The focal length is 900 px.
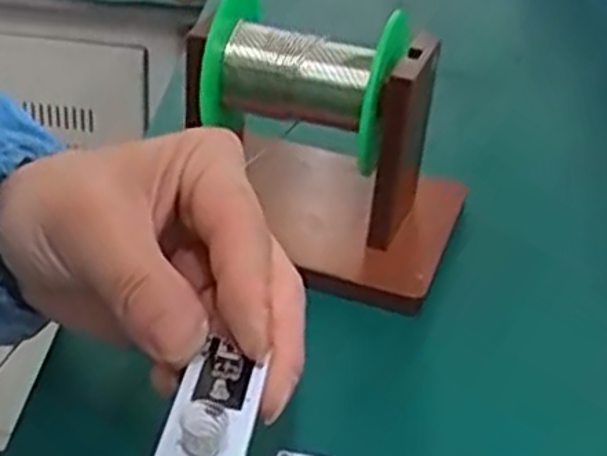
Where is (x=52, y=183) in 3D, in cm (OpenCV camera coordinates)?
(-7.6, -1.3, 27.0)

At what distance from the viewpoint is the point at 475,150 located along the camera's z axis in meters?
0.842

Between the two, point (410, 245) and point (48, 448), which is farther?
point (410, 245)

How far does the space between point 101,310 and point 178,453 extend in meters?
0.063

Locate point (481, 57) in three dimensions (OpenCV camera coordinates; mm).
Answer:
(145, -139, 749)

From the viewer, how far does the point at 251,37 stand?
38.9cm

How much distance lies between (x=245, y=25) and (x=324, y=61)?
3.9 centimetres

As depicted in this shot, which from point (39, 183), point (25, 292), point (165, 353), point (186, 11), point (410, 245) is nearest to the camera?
point (165, 353)

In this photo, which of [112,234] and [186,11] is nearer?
[112,234]

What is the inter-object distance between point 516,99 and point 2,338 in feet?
1.721

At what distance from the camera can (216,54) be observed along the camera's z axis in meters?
0.369

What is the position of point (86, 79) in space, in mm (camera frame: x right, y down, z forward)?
(-206, -141, 853)

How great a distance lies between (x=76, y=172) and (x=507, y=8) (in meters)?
0.489

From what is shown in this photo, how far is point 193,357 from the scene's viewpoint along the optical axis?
241 mm

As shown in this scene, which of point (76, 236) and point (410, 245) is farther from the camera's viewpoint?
point (410, 245)

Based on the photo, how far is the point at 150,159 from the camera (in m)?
0.279

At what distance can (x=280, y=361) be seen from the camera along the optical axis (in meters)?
0.249

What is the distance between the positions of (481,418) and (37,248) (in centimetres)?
69.1

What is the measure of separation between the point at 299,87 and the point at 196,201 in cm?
11.8

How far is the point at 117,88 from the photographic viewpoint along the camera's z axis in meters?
0.840

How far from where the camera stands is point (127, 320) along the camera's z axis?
0.831 ft

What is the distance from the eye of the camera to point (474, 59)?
757 millimetres

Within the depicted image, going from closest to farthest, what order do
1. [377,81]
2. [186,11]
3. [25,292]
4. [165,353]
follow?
[165,353], [25,292], [377,81], [186,11]
